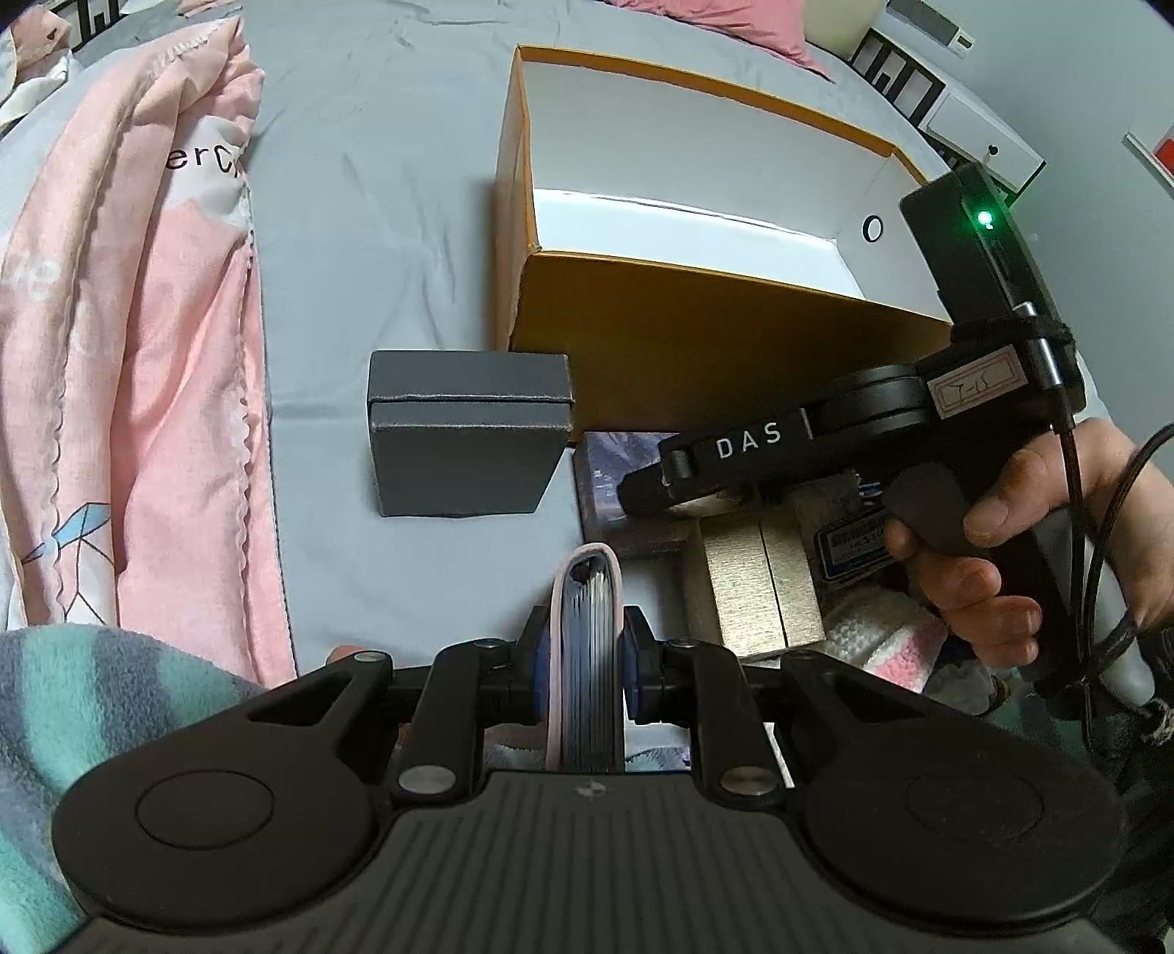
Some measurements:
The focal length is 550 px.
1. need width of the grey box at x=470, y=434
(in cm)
About 7.1 centimetres
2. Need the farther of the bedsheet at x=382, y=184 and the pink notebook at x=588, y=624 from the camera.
The bedsheet
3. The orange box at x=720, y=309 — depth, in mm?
About 192 millimetres
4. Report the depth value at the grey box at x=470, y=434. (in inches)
About 7.3 inches
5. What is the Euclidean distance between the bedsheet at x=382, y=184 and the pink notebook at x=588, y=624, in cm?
About 35.3 centimetres
